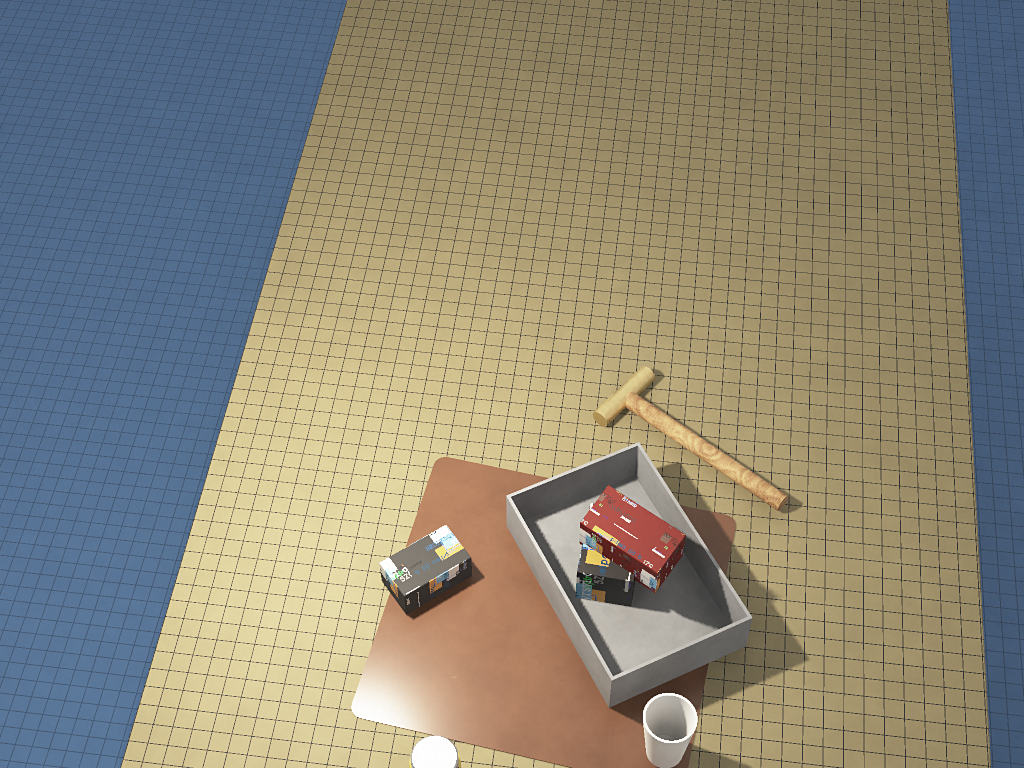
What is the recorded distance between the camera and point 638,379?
2.29 m

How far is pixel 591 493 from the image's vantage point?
2203 mm

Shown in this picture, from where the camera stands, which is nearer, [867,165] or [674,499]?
[674,499]

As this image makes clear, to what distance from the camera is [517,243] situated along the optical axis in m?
2.49

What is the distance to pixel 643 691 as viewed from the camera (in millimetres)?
2021

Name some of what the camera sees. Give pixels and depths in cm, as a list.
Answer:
- box [426,569]: 207.8 cm
- cup [668,726]: 196.8 cm

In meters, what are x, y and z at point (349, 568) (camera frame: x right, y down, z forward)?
(-0.218, 0.247, 2.137)

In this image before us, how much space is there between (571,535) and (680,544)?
19.9 cm

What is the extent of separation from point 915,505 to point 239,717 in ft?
3.12

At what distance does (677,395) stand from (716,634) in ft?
1.43

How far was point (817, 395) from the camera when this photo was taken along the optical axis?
230.9 cm

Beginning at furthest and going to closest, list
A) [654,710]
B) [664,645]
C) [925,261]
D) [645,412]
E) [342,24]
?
[342,24]
[925,261]
[645,412]
[664,645]
[654,710]

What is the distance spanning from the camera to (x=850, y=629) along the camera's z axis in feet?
6.82

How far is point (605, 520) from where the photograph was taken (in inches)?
79.64

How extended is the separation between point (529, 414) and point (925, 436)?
0.56 m

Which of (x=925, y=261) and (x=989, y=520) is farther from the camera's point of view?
(x=989, y=520)

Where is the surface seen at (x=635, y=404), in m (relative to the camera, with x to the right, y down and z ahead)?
(0.176, 0.029, 2.272)

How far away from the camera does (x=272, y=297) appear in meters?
2.43
